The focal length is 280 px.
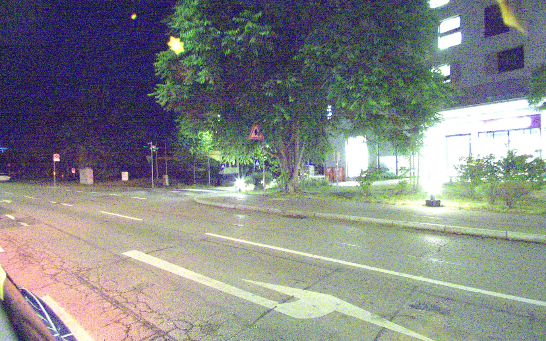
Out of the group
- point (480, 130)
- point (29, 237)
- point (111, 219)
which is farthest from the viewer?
point (480, 130)

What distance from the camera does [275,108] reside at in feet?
31.1

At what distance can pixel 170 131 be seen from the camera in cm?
3115

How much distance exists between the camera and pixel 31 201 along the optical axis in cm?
1453

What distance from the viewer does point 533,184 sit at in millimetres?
7544

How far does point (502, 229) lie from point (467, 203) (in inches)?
133

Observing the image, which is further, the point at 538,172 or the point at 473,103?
the point at 473,103

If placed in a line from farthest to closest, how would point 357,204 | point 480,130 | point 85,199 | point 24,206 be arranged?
point 480,130
point 85,199
point 24,206
point 357,204

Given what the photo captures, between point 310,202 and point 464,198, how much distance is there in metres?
5.35

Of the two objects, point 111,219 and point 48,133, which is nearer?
point 111,219

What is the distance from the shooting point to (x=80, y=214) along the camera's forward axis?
9.64 metres

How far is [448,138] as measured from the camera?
1871cm

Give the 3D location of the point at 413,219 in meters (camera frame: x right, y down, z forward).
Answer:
(3.60, 1.19, 7.03)

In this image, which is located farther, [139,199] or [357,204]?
[139,199]

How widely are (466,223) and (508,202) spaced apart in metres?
3.82

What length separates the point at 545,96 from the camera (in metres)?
11.2

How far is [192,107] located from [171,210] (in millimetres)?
4150

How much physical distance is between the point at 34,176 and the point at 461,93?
5656 centimetres

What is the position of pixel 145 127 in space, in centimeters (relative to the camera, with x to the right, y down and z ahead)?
(-1385, -464, 3193)

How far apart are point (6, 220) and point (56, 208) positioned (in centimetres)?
293

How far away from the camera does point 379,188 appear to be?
15050mm

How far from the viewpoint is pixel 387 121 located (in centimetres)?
1206

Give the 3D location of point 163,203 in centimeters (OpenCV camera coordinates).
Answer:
(-474, 147, 1273)
